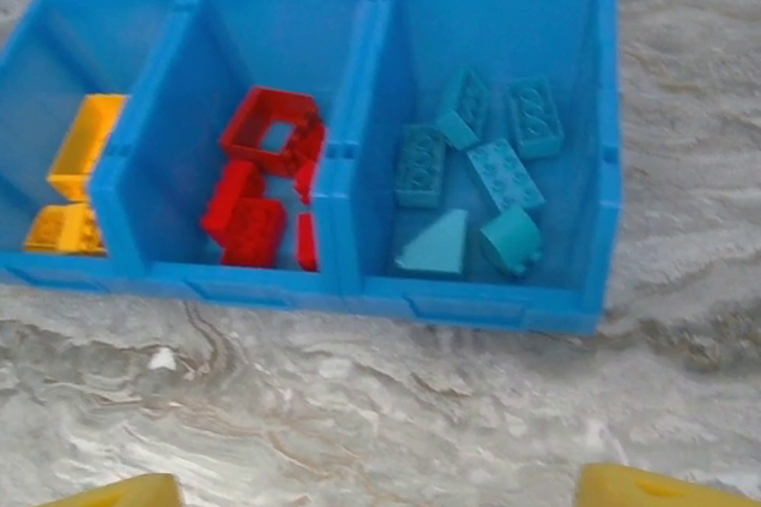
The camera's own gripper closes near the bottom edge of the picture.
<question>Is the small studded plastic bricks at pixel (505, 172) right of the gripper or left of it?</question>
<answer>Right.</answer>
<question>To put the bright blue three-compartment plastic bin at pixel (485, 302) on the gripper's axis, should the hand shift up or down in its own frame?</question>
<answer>Down.</answer>
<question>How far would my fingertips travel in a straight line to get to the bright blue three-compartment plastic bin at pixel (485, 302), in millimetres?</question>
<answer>239 millimetres.</answer>
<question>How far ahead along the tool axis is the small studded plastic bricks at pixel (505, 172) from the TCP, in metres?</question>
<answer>0.324 metres.</answer>
